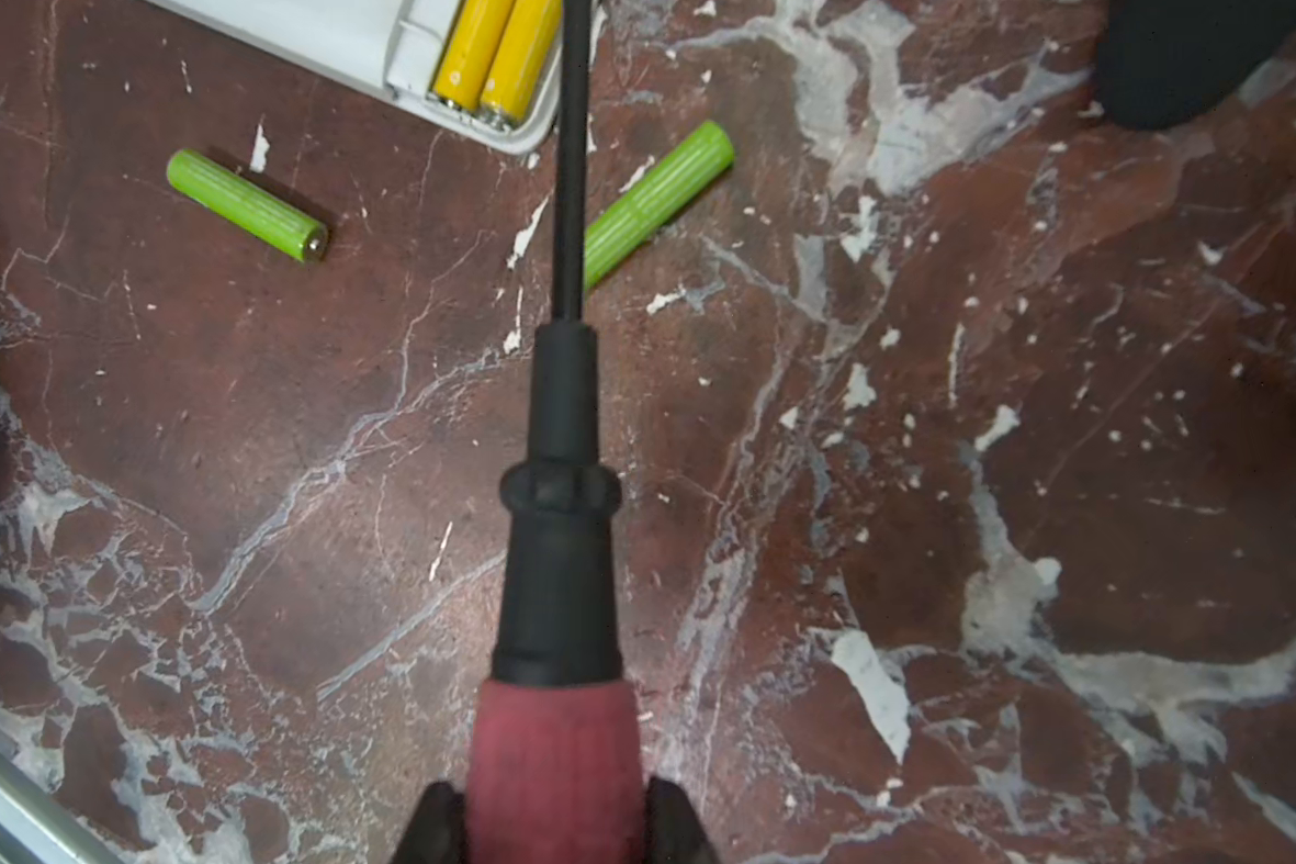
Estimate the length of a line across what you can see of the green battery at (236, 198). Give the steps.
Physical size ≈ 4.6 cm
Edge pixels: (169, 160), (325, 250)
Size in pixels = √((325 - 169)² + (250 - 160)²) = 180 px
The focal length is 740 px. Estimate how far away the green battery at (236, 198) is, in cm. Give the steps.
Distance = focal length × physical size / size in pixels = 740 × 4.6 / 180 = 18.9 cm
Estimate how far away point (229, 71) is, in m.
0.194
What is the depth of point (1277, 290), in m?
0.144
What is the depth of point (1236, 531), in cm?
14.7
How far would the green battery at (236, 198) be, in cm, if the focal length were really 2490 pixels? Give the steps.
Distance = focal length × physical size / size in pixels = 2490 × 4.6 / 180 = 63.6 cm
